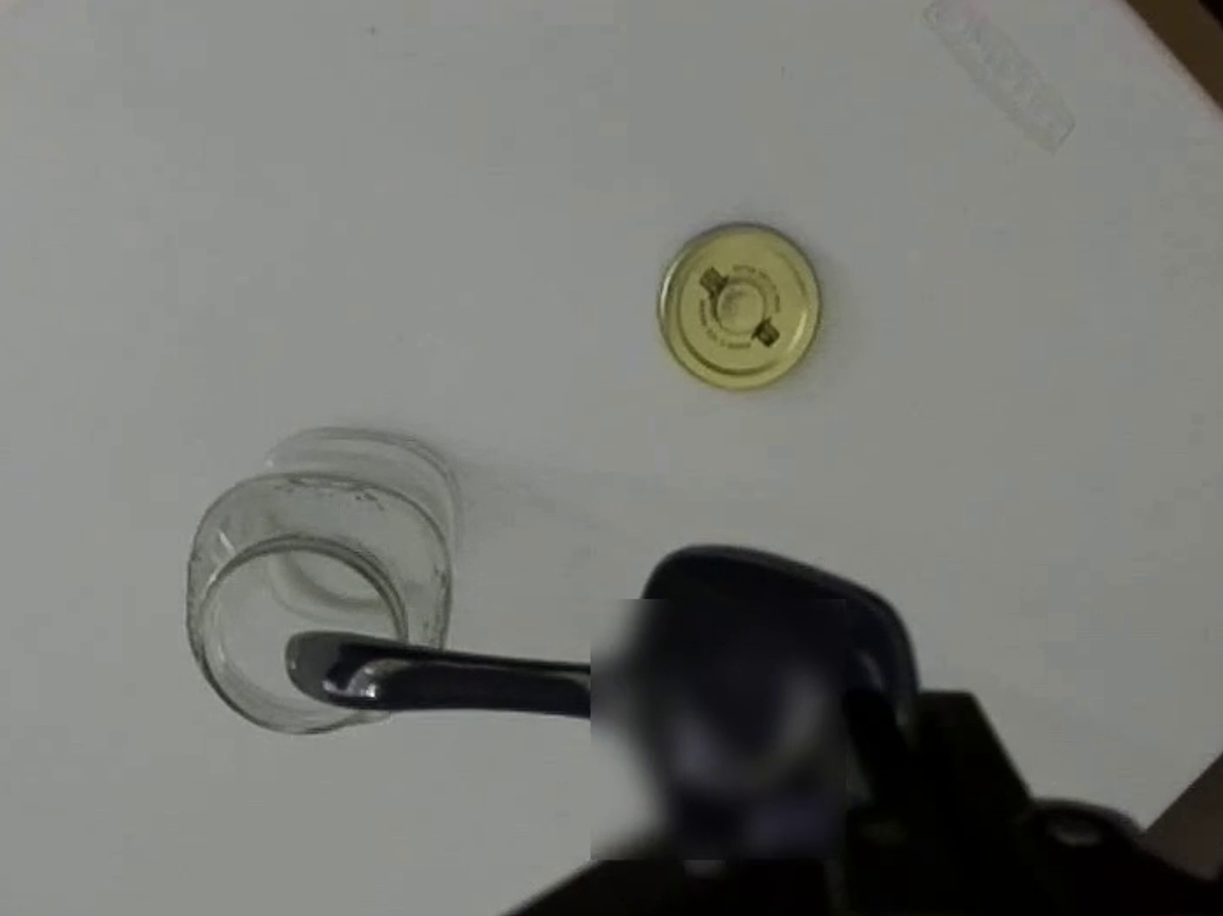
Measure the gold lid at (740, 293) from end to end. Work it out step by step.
Real size ≈ 6.6 cm
Opposite edges: (740, 225), (740, 389)
Size in pixels = 389 - 225 = 164 px
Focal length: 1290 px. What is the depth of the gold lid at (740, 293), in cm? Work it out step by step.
Depth = focal length · real size / size in pixels = 1290 · 6.6 / 164 = 51.9 cm
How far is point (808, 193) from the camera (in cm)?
52.4
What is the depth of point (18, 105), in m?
0.482
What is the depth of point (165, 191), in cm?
49.6
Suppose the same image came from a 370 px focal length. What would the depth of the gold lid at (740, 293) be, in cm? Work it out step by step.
Depth = focal length · real size / size in pixels = 370 · 6.6 / 164 = 14.9 cm
